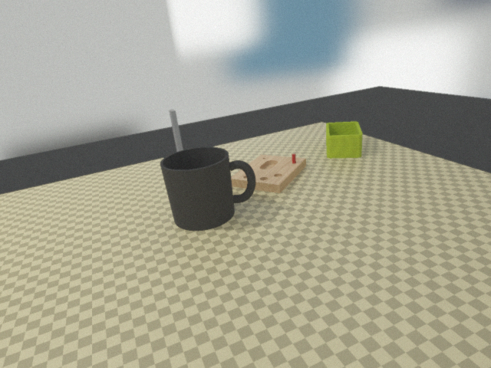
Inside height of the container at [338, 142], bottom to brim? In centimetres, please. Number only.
3.2

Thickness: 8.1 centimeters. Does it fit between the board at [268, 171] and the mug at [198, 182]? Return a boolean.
False

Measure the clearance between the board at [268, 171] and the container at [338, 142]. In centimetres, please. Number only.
4.5

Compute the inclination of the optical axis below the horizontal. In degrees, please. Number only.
24

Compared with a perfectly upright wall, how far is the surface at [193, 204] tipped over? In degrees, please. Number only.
2

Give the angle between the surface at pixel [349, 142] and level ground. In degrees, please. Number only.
90

